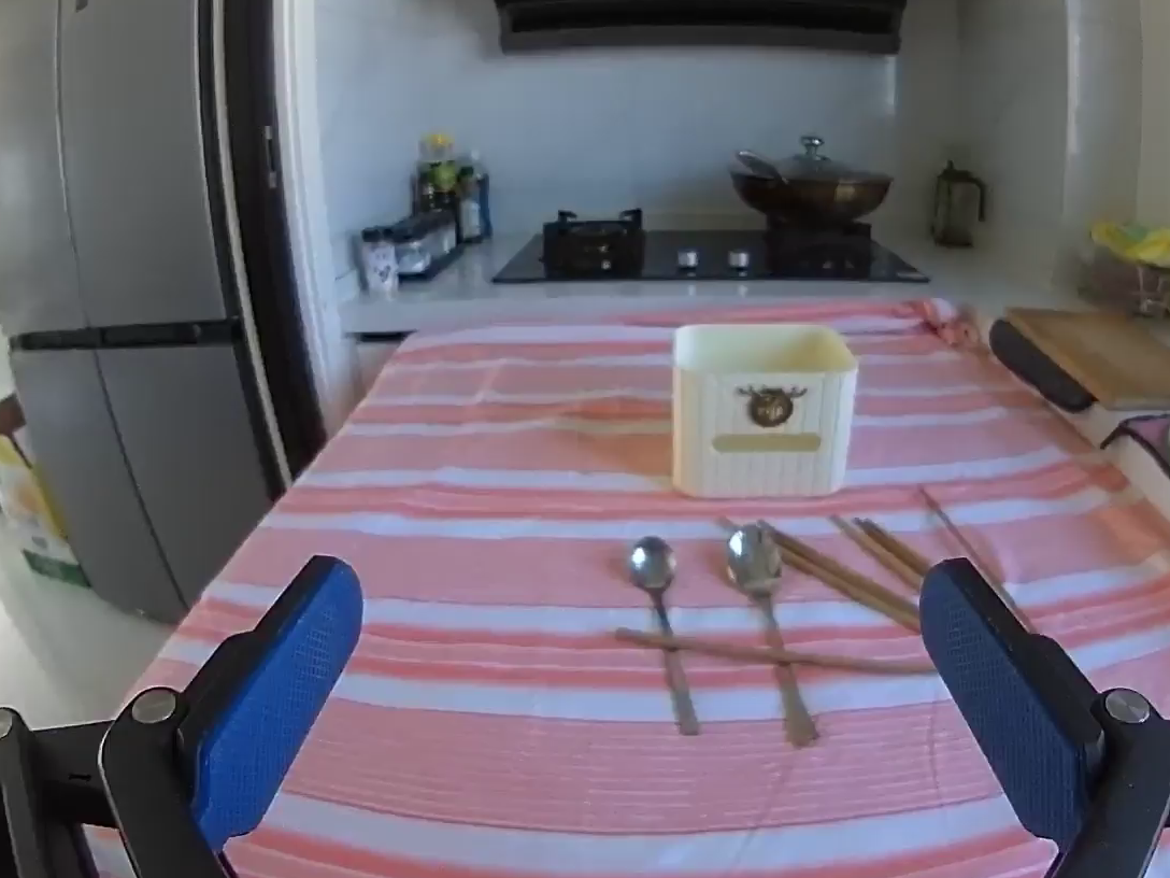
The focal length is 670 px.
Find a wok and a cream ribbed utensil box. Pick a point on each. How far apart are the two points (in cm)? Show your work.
Wok: pixel (802, 193), depth ≈ 110.6 cm
Cream ribbed utensil box: pixel (760, 396), depth ≈ 55.1 cm
Difference across the image ≈ 38.1 cm
Depth difference = 110.6 - 55.1 = 55.5 cm
Straight-line distance = √(difference across the image² + depth difference²) = √(38.1² + 55.5²) = 67.3 cm
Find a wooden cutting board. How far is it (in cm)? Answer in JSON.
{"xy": [1118, 363], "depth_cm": 65.9}
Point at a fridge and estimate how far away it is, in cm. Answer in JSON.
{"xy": [103, 222], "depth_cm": 91.9}
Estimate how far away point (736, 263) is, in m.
1.11
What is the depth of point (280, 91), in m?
0.83
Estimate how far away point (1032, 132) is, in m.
1.05
